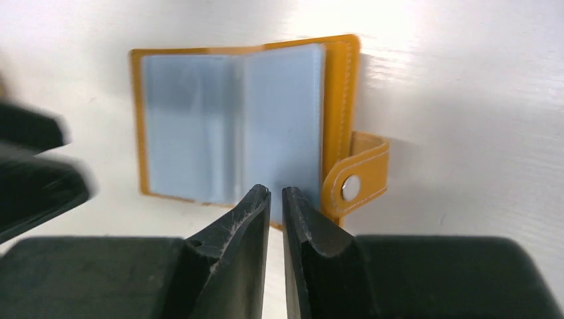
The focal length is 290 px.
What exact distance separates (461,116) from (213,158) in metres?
0.143

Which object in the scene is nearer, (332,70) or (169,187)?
(332,70)

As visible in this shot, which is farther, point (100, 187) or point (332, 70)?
point (100, 187)

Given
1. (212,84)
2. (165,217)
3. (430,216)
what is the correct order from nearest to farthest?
(430,216)
(212,84)
(165,217)

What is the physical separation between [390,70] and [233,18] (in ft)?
0.315

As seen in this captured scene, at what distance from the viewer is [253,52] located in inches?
6.63

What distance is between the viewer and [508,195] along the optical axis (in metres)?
0.144

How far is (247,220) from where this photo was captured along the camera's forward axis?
0.095 meters

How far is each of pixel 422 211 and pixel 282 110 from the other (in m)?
0.096

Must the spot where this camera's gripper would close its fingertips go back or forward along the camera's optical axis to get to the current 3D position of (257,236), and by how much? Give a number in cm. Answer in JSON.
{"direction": "back", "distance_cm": 4.2}

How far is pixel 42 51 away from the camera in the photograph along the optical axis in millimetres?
225

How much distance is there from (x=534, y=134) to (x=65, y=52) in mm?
306

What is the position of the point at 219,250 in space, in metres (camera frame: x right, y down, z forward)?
(-0.014, 0.022, 0.067)

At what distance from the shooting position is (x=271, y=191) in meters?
0.165

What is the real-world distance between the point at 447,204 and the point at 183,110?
0.167m

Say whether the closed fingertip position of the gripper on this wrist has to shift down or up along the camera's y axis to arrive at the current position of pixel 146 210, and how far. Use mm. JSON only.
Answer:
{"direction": "down", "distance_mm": 22}

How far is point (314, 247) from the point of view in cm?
6.8

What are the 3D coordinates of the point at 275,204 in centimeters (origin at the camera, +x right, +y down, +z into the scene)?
(-0.2, 2.6, 16.4)

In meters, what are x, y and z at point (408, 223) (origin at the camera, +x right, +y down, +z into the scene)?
(0.073, 0.037, 0.162)

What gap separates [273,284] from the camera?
199mm

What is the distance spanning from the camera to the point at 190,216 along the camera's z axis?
0.211 meters

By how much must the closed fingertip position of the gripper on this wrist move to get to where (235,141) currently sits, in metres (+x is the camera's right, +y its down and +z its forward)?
(-0.026, -0.029, 0.031)

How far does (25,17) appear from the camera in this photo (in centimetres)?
22.4

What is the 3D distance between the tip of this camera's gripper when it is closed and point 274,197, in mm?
16

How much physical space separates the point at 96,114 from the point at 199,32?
0.361 ft

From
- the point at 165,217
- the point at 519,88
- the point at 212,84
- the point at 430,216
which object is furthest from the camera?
the point at 165,217

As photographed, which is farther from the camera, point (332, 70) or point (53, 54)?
point (53, 54)
